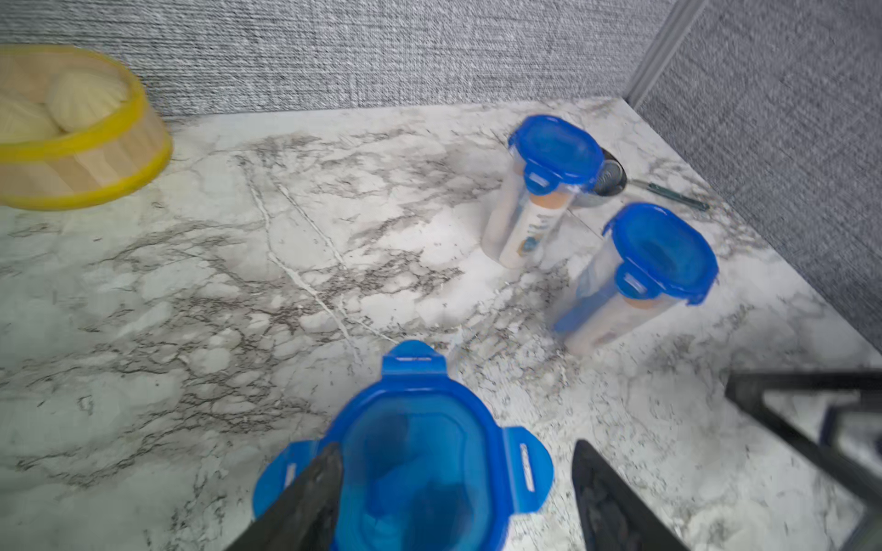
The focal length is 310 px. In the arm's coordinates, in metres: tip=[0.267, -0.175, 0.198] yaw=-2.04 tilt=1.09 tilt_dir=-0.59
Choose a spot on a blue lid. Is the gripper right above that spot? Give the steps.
Blue lid: pixel (562, 154)
Where the gripper would land: (429, 468)
Gap right in the image ≈ 0.110 m
Gap up in the image ≈ 0.230 m
Image right, in the arm's axes = (cos(yaw), sin(yaw)) = (cos(-2.04), sin(-2.04)) = (-0.452, -0.892)
Image up, in the arm's axes = (-sin(yaw), cos(yaw)) = (0.892, -0.452)
Move = gap right × image right + gap up × image up = 0.110 × (-0.452, -0.892) + 0.230 × (0.892, -0.452) = (0.155, -0.202) m
Target = tip + move = (0.267, -0.175) + (0.155, -0.202) = (0.422, -0.377) m
Distance to move = √(0.155² + (-0.202)²) = 0.255 m
Lined up (within 0.02 m)? 0.255 ≥ 0.02, so no
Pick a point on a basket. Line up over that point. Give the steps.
Basket: pixel (87, 167)
Where the gripper would land: (429, 468)
Gap right in the image ≈ -0.313 m
Gap up in the image ≈ 0.229 m
Image right, in the arm's axes = (cos(yaw), sin(yaw)) = (cos(-2.04), sin(-2.04)) = (-0.452, -0.892)
Image up, in the arm's axes = (-sin(yaw), cos(yaw)) = (0.892, -0.452)
Move = gap right × image right + gap up × image up = -0.313 × (-0.452, -0.892) + 0.229 × (0.892, -0.452) = (0.346, 0.176) m
Target = tip + move = (0.267, -0.175) + (0.346, 0.176) = (0.613, 0.001) m
Distance to move = √(0.346² + 0.176²) = 0.388 m
Lined up to begin with (within 0.02 m)? 0.388 ≥ 0.02, so no
